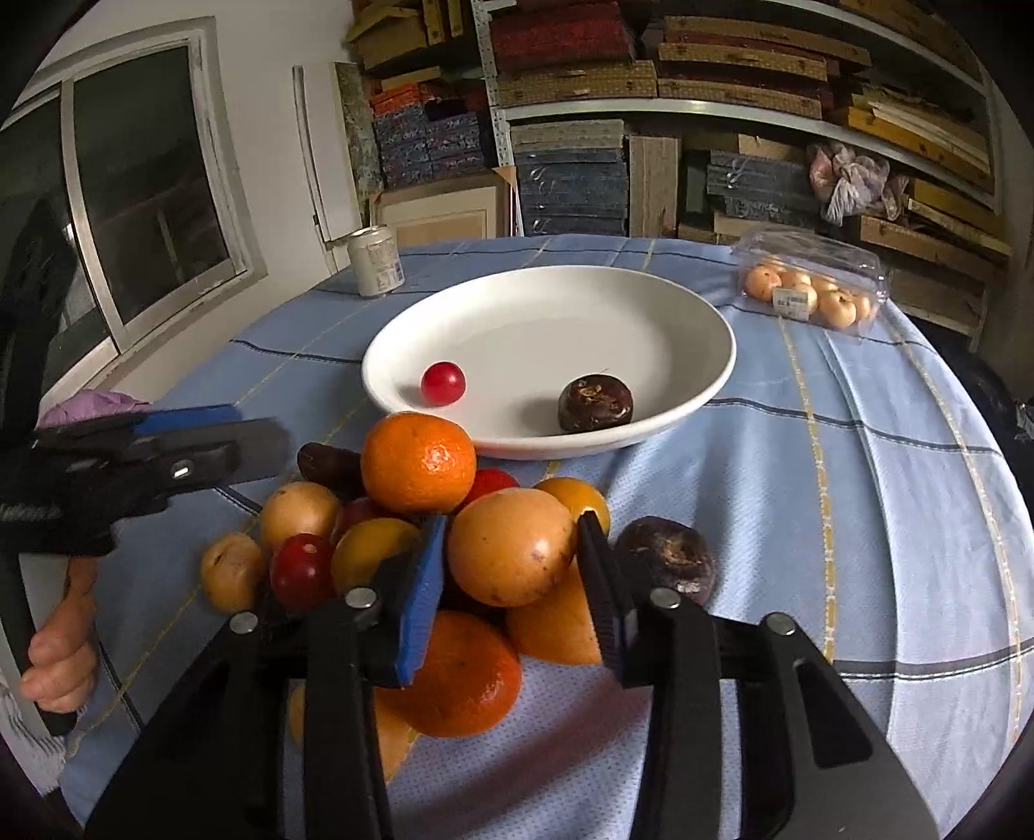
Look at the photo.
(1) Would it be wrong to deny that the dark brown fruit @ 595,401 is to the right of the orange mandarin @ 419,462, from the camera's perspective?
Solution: yes
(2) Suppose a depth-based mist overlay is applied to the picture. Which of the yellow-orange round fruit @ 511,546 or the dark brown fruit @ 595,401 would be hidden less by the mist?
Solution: the yellow-orange round fruit
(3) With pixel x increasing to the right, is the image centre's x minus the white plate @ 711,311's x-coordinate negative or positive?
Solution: negative
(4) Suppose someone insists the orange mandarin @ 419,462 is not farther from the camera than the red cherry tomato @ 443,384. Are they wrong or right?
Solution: right
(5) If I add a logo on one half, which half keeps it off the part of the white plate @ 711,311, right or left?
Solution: left
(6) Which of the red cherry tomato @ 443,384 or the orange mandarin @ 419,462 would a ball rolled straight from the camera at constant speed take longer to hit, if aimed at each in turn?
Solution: the red cherry tomato
